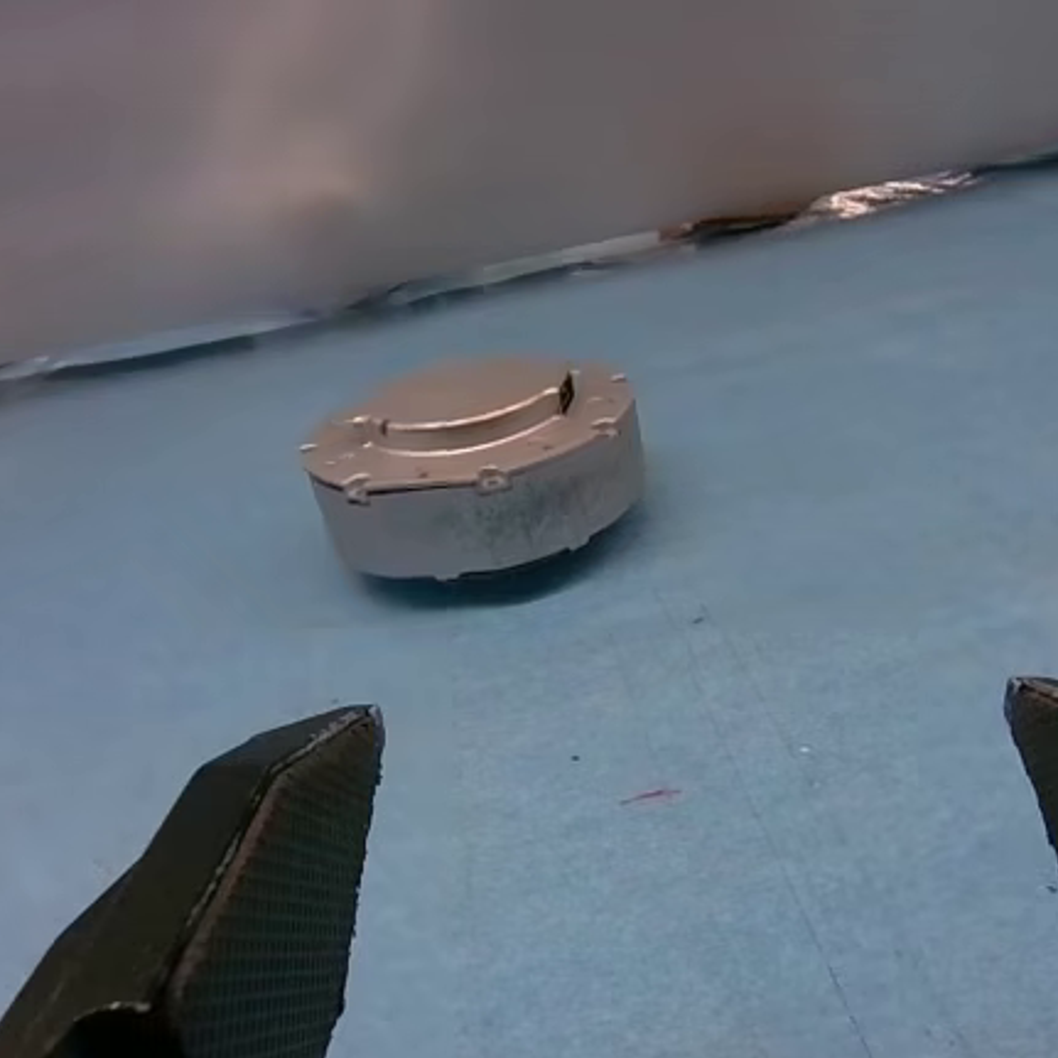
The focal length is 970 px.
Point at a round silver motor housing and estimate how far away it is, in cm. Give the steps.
Pixel: (482, 465)
Edges: (315, 494), (640, 440)
Apparent span = sqrt((640 - 315)^2 + (494 - 440)^2) = 329 px
Real span: about 8.6 cm
Distance = focal length * real span / apparent span = 970 * 8.6 / 329 = 25.4 cm
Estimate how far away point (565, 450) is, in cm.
24.0
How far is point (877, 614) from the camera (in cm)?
22.0
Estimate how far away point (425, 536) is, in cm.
24.1
